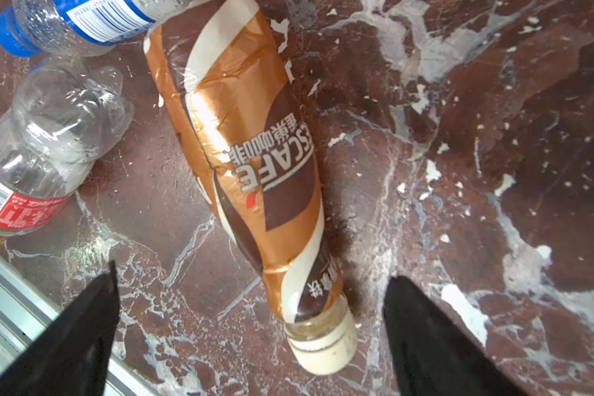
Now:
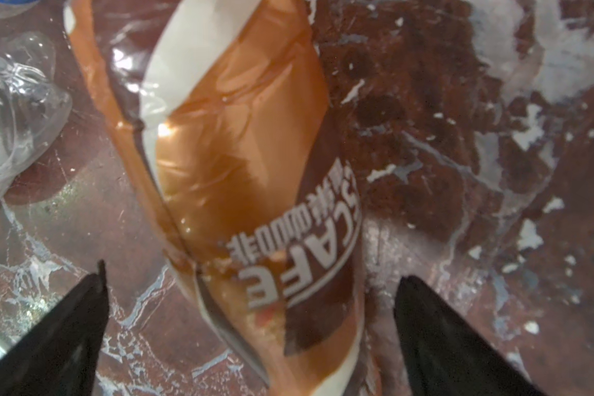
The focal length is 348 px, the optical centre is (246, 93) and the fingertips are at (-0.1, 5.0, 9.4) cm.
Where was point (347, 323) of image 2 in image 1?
[305, 214]
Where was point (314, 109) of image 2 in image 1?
[276, 83]
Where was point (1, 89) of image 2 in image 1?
[96, 96]
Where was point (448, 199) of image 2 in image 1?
[379, 152]
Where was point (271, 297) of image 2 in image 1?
[254, 184]
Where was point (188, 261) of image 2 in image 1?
[210, 168]
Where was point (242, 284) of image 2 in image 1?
[237, 176]
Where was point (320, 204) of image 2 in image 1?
[279, 133]
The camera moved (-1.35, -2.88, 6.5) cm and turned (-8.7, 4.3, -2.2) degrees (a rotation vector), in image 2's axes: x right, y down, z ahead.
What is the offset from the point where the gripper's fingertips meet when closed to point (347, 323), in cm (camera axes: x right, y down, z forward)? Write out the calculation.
In image 1: (305, 214)
Lens distortion: small
Corrected for the turn = (305, 214) rotated by (8.7, -4.3, 2.2) degrees = (273, 158)
Parallax in y = 158 - 323 = -165 px
Pixels from centre = 158 - 93 = 65 px
Depth = (focal length * move down - pixels from centre * move ahead) / parallax = (348 * (-2.88) - 65 * 6.5) / (-165) = (-1002.24 - 422.5) / (-165) = -1424.74 / (-165) = 8.6 cm
Right of the camera ~ 2.5 cm
Down from the camera ~ 5.3 cm
From the fingertips = (right, down, depth) - fingertips = (2.5, 5.3, 8.6) - (-0.1, 5.0, 9.4) = (2.6, 0.3, -0.8) cm
Between the fingers? maybe
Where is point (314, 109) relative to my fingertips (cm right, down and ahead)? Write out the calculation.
In image 1: (276, 83)
Lens distortion: small
Corrected for the turn = (276, 83) rotated by (8.7, -4.3, 2.2) degrees = (251, 30)
Parallax in y = 30 - 109 = -79 px
Pixels from centre = 30 - 93 = -63 px
Depth = (focal length * move down - pixels from centre * move ahead) / parallax = (348 * (-2.88) - (-63) * 6.5) / (-79) = (-1002.24 - (-409.5)) / (-79) = -592.74 / (-79) = 7.5 cm
Right of the camera = (x - centre x) * depth / focal length = (314 - 246) * 7.5 / 348 = 1.5 cm
Down from the camera = (y - centre y) * depth / focal length = (109 - 93) * 7.5 / 348 = 0.3 cm
From the fingertips = (right, down, depth) - fingertips = (1.5, 0.3, 7.5) - (-0.1, 5.0, 9.4) = (1.6, -4.7, -1.9) cm
Between the fingers? no
